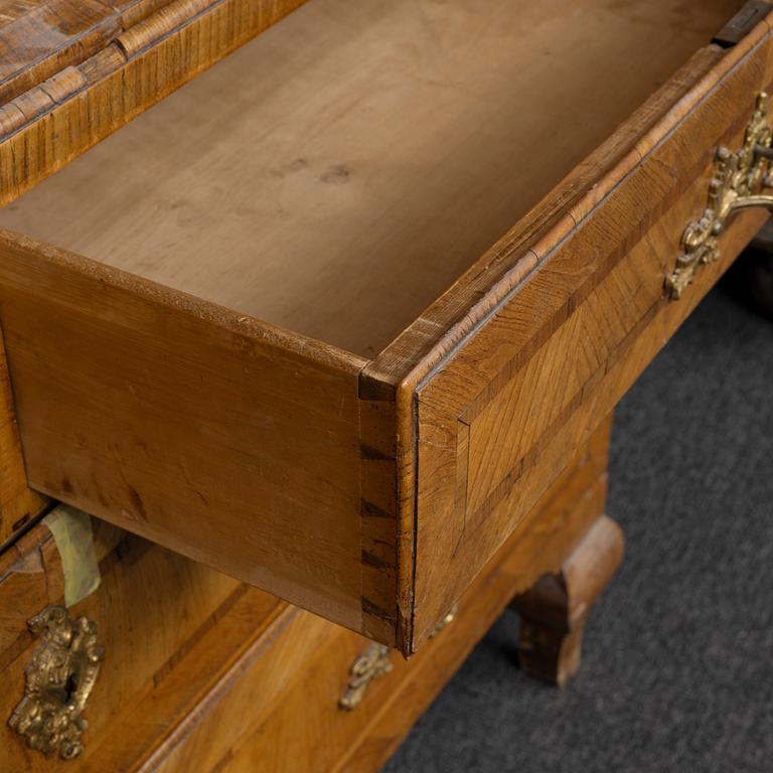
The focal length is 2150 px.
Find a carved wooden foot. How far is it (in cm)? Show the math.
Position in the image: (567, 604)
Edge pixels: (530, 674), (611, 519)
Apparent span = √((611 - 530)² + (674 - 519)²) = 175 px
Actual span ≈ 16.0 cm
Distance = focal length × actual span / apparent span = 2150 × 16.0 / 175 = 196.6 cm
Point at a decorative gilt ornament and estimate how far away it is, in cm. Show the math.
Position in the image: (58, 683)
Edge pixels: (48, 754), (66, 611)
Apparent span = √((66 - 48)² + (754 - 611)²) = 144 px
Actual span ≈ 9.5 cm
Distance = focal length × actual span / apparent span = 2150 × 9.5 / 144 = 141.8 cm
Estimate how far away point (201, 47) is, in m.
1.41
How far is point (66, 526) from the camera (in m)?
1.38
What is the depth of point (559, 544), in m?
1.92
